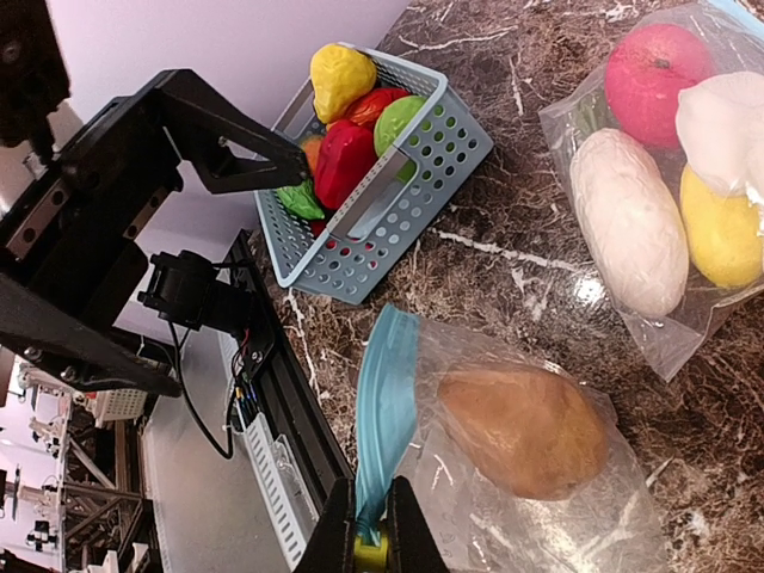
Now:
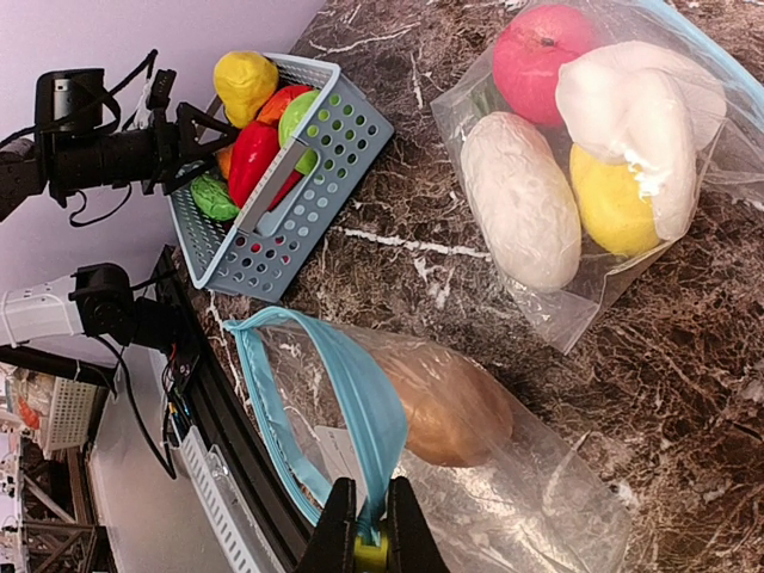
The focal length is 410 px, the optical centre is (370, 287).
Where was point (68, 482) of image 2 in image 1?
[113, 450]
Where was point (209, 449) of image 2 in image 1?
[276, 438]
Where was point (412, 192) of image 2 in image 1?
[512, 200]
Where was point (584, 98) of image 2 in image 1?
[704, 128]
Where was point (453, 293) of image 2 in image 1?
[549, 307]
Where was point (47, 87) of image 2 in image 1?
moved
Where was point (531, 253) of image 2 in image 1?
[644, 279]
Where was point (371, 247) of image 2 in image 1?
[467, 252]
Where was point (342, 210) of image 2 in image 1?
[436, 217]
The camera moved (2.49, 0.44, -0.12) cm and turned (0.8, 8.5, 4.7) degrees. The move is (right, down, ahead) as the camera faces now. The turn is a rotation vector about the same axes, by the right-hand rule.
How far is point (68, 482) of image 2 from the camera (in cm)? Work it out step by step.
Match in image 1: (113, 450)
Lens distortion: too large to triangulate
Depth ≈ 273.8 cm
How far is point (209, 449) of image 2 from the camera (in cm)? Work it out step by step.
Match in image 1: (276, 438)
Lens distortion: too large to triangulate
Depth ≈ 38.9 cm
